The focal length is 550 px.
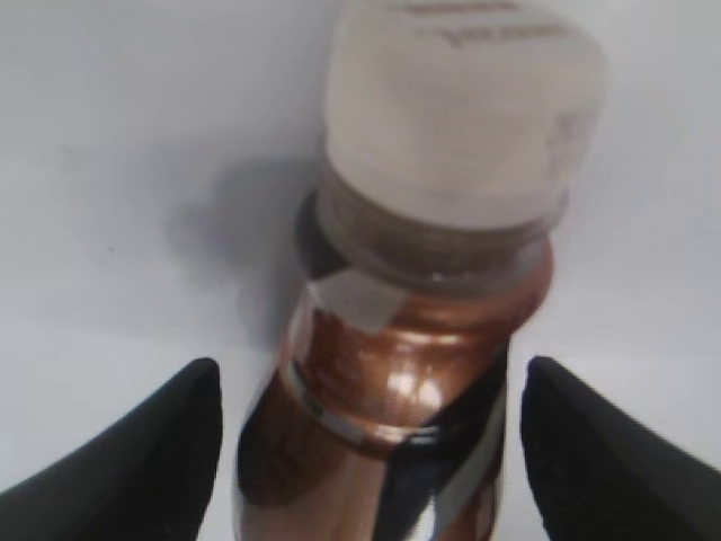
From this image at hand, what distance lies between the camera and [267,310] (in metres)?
0.132

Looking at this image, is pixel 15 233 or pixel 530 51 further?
pixel 15 233

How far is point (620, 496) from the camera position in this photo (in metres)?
0.078

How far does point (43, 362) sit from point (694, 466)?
0.148 meters

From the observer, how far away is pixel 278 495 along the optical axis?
101mm

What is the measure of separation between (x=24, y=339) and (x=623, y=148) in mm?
146

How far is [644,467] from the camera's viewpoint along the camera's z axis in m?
0.076

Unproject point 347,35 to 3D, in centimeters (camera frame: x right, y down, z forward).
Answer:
(-0.2, -3.6, 9.2)

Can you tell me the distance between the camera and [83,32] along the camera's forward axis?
91 mm

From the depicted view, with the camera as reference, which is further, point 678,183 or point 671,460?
point 678,183

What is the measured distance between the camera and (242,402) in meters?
0.157

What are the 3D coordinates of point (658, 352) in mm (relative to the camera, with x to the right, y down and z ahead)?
(73, 24, 138)

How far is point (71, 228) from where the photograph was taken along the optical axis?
0.118 m

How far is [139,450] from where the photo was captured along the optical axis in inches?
3.26

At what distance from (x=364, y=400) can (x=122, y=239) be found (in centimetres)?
6.8

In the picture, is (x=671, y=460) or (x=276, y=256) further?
(x=276, y=256)

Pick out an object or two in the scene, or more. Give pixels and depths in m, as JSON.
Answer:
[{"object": "coffee", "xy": [395, 383], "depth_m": 0.079}]
